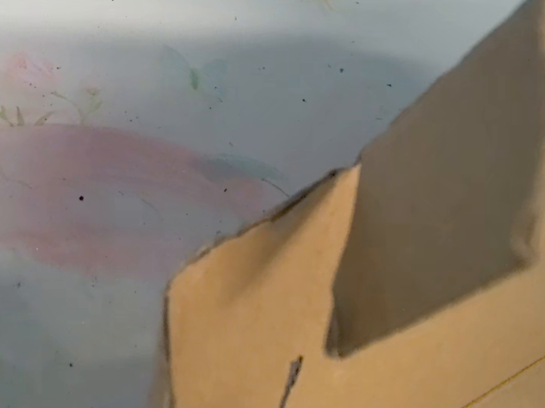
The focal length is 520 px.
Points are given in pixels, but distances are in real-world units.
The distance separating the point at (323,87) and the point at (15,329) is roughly 23.4 cm.
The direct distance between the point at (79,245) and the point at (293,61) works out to 19.2 cm.
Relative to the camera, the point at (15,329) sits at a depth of 18.7 cm.
